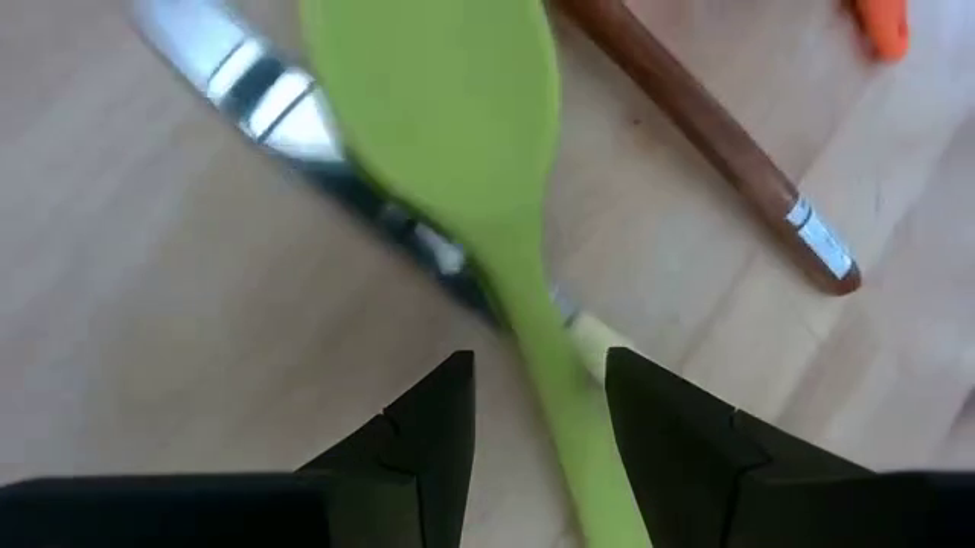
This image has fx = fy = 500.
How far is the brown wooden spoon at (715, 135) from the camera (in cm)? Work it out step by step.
Real size ≈ 1.1 cm
Edge pixels: (700, 150), (733, 119)
Size in the image = √((733 - 700)² + (150 - 119)²) = 45 px
Distance = focal length × real size / size in the image = 500 × 1.1 / 45 = 12.2 cm
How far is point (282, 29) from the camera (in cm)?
8.7
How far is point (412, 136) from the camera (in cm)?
9.0
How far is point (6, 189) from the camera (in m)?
0.075
